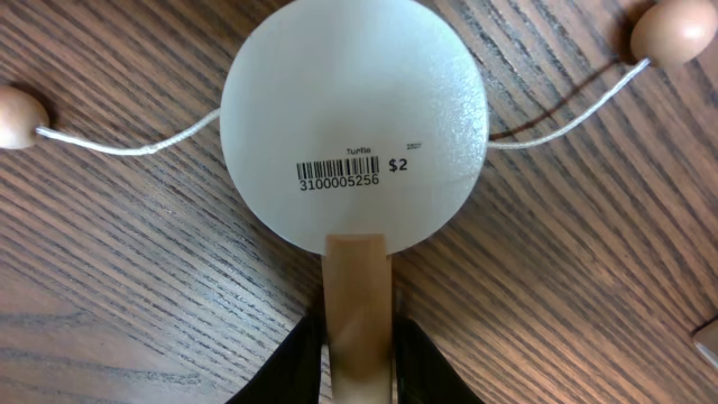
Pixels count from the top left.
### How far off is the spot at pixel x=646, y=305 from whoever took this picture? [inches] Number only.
4

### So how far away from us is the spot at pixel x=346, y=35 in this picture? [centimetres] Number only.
6

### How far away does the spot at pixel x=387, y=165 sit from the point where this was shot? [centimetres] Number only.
7

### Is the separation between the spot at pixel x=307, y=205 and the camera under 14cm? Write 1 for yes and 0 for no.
1

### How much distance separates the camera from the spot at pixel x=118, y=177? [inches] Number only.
3

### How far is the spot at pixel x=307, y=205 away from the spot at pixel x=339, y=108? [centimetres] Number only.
2

